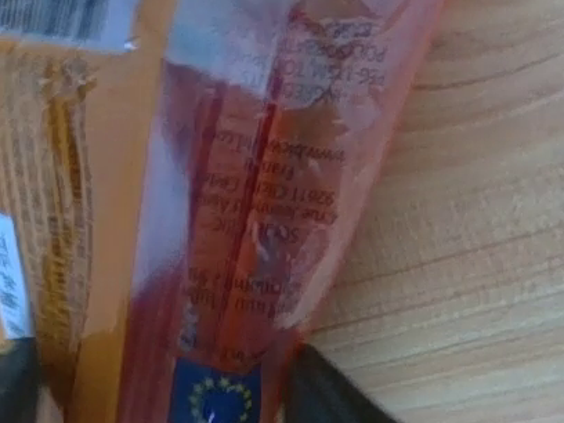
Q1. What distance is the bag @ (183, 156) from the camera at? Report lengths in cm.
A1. 11.9 centimeters

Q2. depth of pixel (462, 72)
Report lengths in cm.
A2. 13.0 centimeters

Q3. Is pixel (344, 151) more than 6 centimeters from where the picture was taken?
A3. Yes

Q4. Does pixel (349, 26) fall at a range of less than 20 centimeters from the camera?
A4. Yes

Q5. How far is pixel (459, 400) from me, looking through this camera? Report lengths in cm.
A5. 15.2 centimeters

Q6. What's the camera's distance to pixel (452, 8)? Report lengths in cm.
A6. 12.7 centimeters

